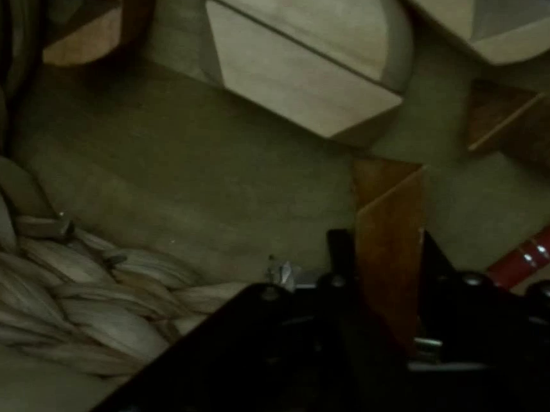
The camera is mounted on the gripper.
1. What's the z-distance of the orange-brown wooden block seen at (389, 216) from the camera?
Around 144mm.
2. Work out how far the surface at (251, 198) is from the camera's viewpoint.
It's 173mm away.
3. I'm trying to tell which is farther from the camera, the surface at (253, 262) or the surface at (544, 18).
The surface at (253, 262) is the more distant one.
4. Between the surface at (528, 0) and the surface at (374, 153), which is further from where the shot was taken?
Farther: the surface at (374, 153)
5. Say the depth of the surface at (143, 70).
Roughly 163mm.
